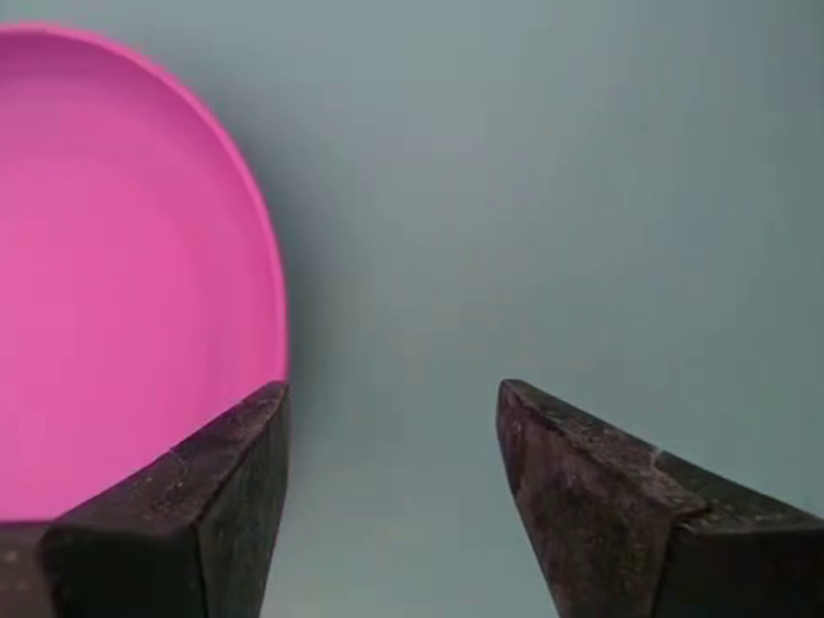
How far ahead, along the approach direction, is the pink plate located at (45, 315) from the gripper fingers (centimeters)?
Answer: 7.4 cm or so.
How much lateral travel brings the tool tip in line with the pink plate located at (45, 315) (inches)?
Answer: Estimate: 4.4 in to the left.
